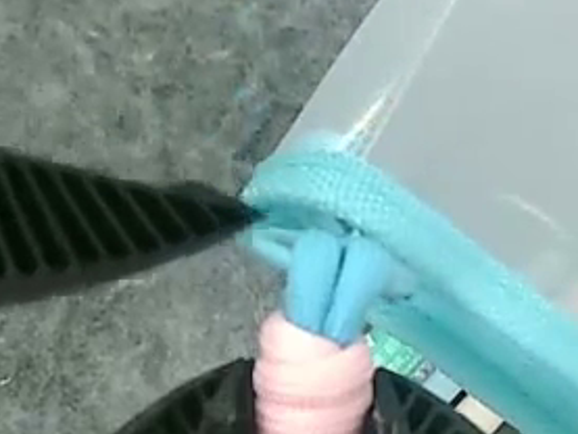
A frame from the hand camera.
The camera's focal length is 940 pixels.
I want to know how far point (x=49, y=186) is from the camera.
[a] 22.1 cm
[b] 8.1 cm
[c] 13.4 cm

[c] 13.4 cm

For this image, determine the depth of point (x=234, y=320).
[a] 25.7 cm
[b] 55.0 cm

[a] 25.7 cm

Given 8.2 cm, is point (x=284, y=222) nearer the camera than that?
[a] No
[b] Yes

[a] No

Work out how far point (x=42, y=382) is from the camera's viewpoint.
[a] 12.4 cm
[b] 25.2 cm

[b] 25.2 cm

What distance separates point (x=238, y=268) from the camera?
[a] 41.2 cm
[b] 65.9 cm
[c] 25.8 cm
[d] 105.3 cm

[c] 25.8 cm

